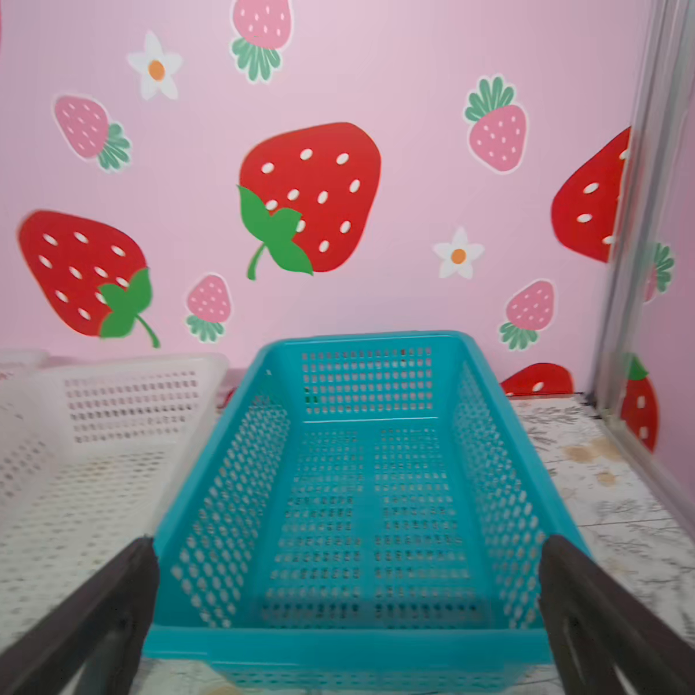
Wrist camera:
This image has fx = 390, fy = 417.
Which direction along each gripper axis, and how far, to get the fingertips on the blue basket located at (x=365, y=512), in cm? right: 1.9 cm; down: 22.6 cm; forward: 20.6 cm
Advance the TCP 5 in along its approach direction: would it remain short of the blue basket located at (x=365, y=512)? yes
